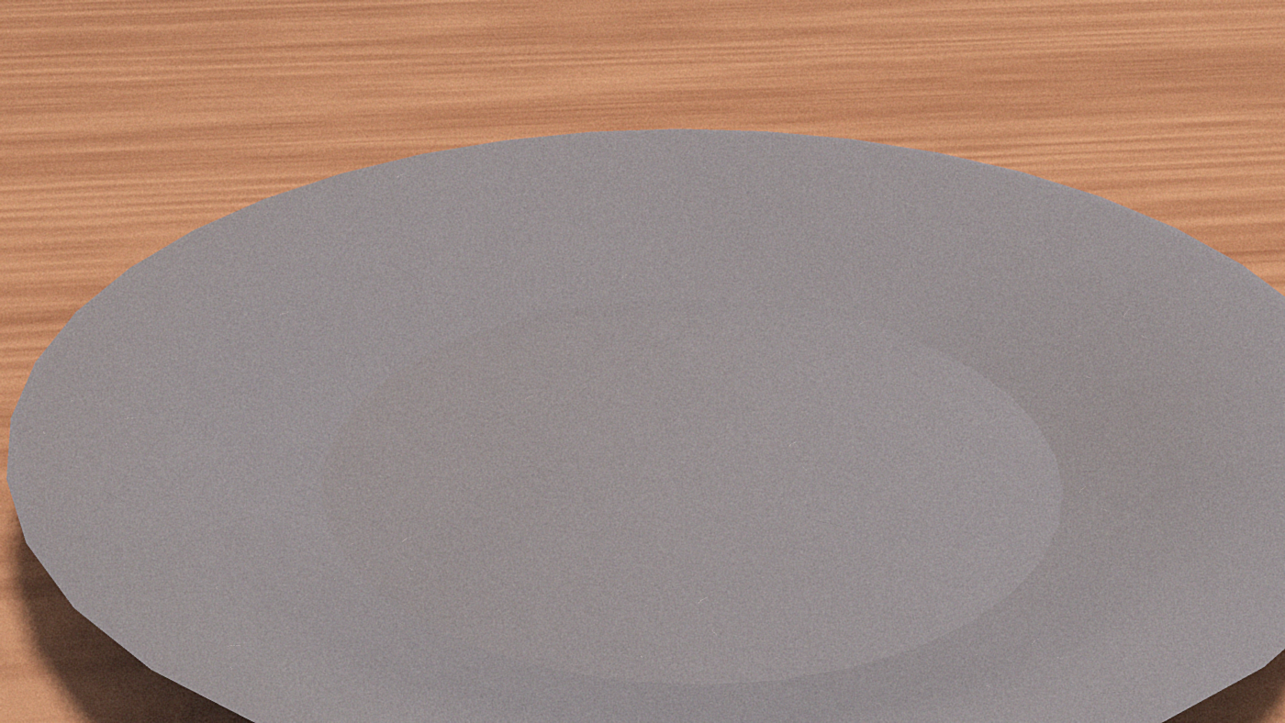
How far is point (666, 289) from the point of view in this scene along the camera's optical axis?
0.379 metres

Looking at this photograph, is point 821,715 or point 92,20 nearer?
point 821,715

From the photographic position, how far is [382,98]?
1.631ft

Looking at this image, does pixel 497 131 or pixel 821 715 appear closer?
pixel 821 715

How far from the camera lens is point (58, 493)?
0.278 meters

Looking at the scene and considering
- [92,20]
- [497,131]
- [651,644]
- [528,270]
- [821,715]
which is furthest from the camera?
[92,20]

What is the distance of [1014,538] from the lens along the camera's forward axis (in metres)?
0.298

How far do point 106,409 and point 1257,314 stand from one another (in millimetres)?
202

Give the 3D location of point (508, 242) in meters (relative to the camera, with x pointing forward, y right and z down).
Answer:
(0.384, -0.028, -0.025)

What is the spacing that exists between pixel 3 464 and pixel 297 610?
8.6cm

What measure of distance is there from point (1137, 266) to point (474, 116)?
0.196 metres

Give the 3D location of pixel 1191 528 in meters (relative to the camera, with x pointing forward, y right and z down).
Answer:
(0.285, 0.085, 0.026)

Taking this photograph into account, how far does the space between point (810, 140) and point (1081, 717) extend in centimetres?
19.7

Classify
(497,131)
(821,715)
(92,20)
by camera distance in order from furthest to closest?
(92,20) > (497,131) > (821,715)

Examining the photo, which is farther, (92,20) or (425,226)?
(92,20)

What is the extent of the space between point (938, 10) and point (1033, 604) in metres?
0.324

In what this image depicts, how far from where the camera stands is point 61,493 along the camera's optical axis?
0.278 metres

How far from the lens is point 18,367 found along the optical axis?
36.0cm

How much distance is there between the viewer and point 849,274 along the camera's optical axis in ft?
1.240

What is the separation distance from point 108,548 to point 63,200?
0.617 feet

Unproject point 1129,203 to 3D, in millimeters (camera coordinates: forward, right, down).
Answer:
(432, 114, -37)

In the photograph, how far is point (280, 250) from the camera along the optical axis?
36.4 centimetres

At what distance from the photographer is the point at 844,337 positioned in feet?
1.187
